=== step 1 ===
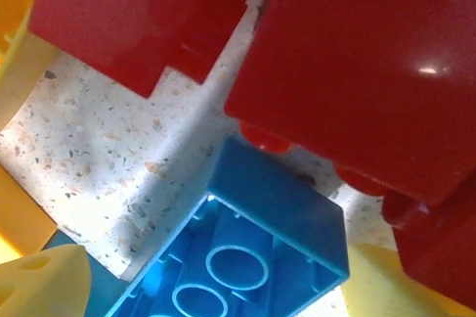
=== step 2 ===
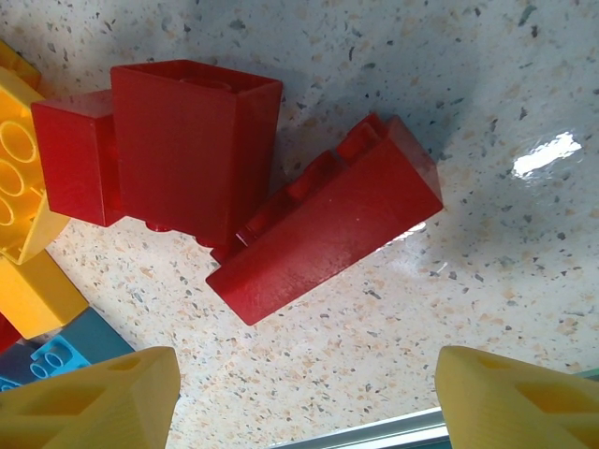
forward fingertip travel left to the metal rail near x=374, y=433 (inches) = 1.4
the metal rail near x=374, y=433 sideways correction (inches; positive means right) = 1.2
